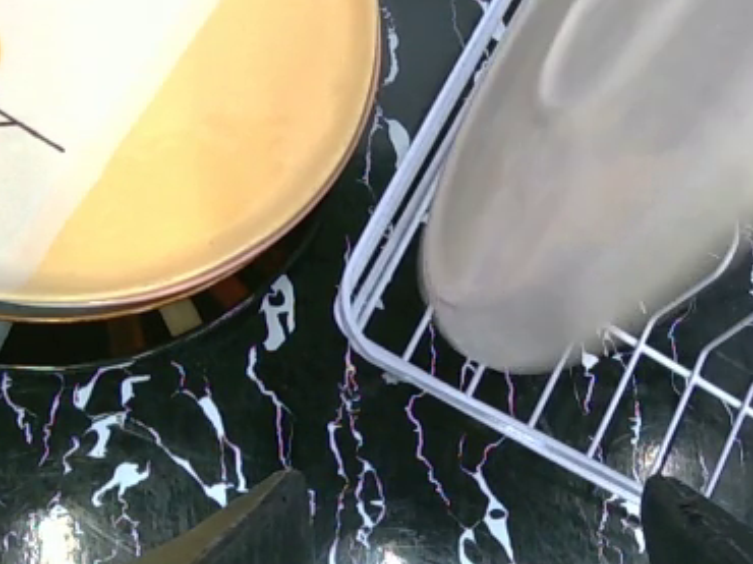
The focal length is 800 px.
**Suppose a sheet of paper hides the photo's left half. Would most of the peach plate located at [145, 121] be hidden?**
yes

**Which way does the peach plate located at [145, 121] travel if it's shoved outward, away from the photo's middle, right or left?**
left

